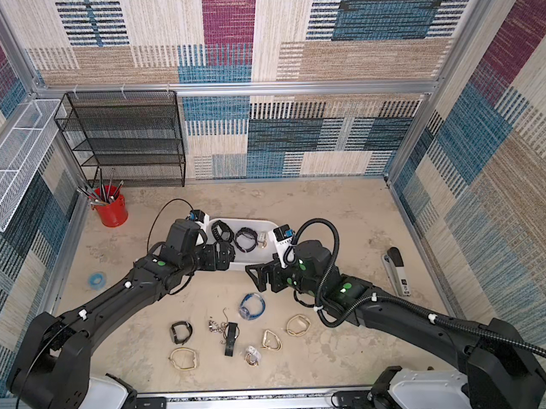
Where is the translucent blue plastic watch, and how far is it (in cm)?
(252, 306), 92.0 cm
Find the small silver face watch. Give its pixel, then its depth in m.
(253, 357), 0.792 m
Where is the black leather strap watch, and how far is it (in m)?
(232, 333), 0.869 m
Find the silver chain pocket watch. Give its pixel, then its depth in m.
(213, 326), 0.877 m
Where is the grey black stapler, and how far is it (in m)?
(393, 260), 0.958 m
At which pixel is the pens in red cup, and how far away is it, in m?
(104, 198), 1.070 m
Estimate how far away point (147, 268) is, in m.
0.62
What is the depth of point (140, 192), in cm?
120.5
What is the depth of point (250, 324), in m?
0.88
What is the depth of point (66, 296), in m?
0.96
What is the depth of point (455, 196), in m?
0.93
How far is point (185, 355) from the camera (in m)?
0.84
